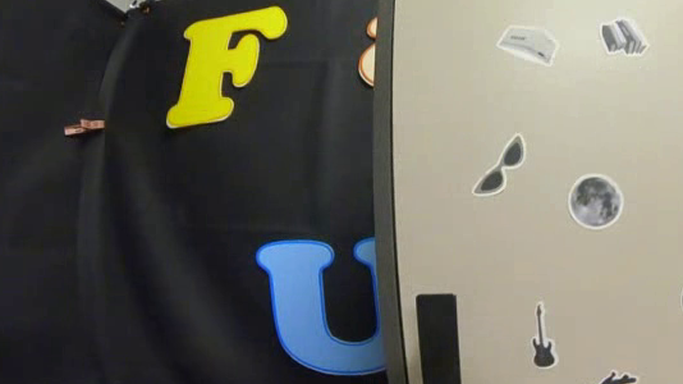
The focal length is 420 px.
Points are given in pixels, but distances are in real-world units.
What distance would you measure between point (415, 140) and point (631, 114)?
184 millimetres

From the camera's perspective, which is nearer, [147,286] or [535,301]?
[535,301]

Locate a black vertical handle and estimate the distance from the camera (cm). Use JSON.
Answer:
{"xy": [439, 366], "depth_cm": 31.8}

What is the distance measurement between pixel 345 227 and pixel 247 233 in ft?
0.672

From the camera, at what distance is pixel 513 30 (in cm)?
32.5

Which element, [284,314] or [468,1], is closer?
[468,1]

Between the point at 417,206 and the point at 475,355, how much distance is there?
0.149 metres

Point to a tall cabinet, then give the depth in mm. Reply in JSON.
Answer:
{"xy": [588, 255], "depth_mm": 278}

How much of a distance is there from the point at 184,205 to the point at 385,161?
0.642m

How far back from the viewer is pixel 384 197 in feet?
1.154

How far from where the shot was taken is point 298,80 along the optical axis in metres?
0.863

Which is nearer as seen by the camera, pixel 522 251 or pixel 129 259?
pixel 522 251

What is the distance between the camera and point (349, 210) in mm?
792

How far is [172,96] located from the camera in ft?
3.031

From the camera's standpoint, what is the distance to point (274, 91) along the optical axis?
0.869 metres

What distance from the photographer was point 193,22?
961 mm

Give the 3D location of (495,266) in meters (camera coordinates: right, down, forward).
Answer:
(0.118, 0.067, 0.306)

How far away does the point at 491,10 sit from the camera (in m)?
0.336

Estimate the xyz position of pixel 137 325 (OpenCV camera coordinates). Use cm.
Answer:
(-50.7, 32.7, 85.8)
